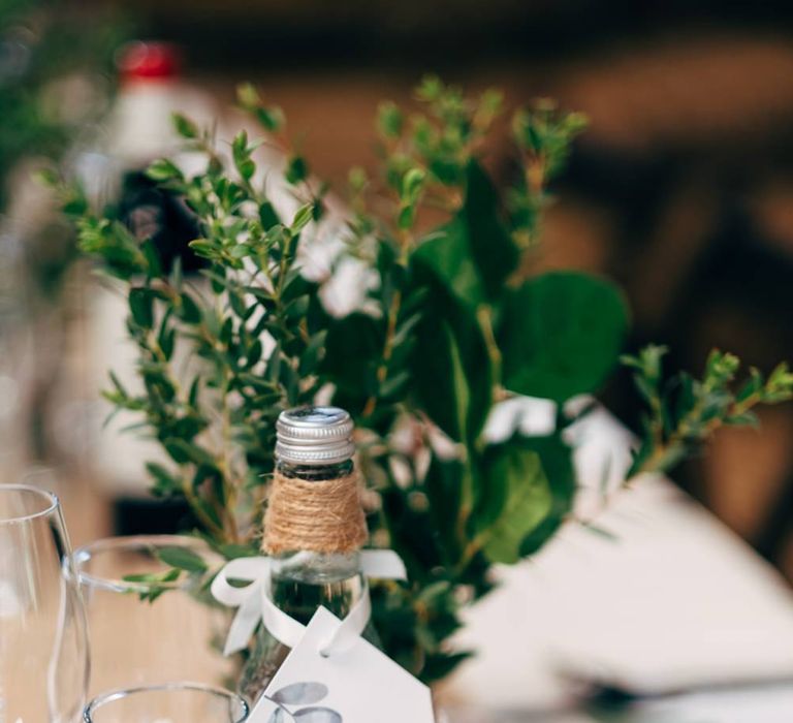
Who's closer to the camera, the second drinking glass at (151, 614) or the white ribbon bow?

white ribbon bow

How long is the white ribbon bow from one end to the other? I need it in centimetres. No need to be exact.

7

Please tell me the depth of the wine glass at (167, 705) as seen from the camera. I need it in centimetres. No need to be exact.

57

the second drinking glass at (151, 614) how wide
I need it in centimetres. No need to be exact.

7

Give me the direct distance from the glass bottle at (308, 568) to the second drinking glass at (151, 614). I need it in centimetres. No need to be exact.

13

